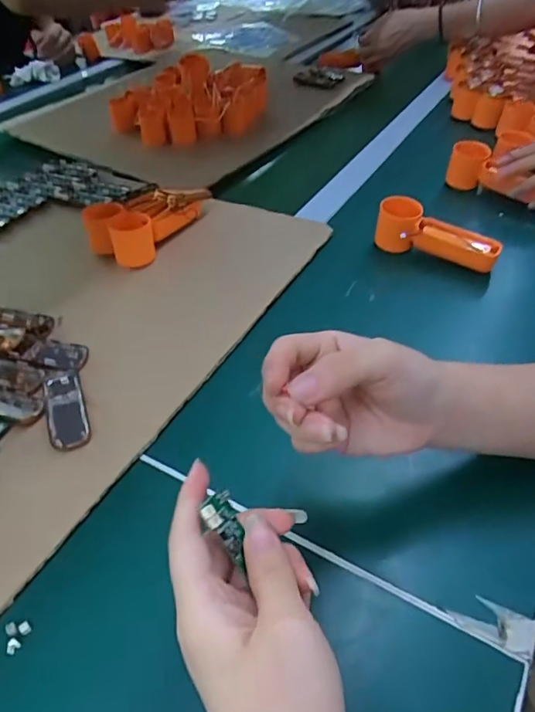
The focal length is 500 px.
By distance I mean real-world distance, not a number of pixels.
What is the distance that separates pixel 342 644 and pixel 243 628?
0.13m

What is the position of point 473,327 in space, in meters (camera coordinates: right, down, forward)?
(0.263, -0.037, 0.643)

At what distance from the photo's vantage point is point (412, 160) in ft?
2.40

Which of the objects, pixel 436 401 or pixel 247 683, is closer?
pixel 247 683

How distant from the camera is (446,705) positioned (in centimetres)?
27.2

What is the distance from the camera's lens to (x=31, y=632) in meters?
0.29

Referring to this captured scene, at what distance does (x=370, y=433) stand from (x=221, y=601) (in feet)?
0.40

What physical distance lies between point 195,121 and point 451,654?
74.1 cm

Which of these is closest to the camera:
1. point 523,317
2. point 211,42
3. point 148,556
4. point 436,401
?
point 436,401

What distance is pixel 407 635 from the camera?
0.29m

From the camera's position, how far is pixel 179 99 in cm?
78.8

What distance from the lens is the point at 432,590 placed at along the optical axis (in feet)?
1.00

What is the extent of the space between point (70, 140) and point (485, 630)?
3.211 ft

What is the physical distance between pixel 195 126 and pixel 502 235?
0.47 m

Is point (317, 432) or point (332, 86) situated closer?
point (317, 432)

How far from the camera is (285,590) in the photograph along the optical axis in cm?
21.3

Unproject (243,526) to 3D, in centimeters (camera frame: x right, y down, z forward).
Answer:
(-1.2, 8.3, 24.7)

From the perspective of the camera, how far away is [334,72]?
978 millimetres

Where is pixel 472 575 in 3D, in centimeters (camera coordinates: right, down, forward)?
(12.6, 13.5, 30.9)

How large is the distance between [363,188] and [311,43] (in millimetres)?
695

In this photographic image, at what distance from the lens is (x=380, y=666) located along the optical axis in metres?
0.29

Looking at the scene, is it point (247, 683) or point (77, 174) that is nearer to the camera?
point (247, 683)

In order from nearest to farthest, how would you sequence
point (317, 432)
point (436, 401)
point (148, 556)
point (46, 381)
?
point (317, 432) < point (436, 401) < point (148, 556) < point (46, 381)
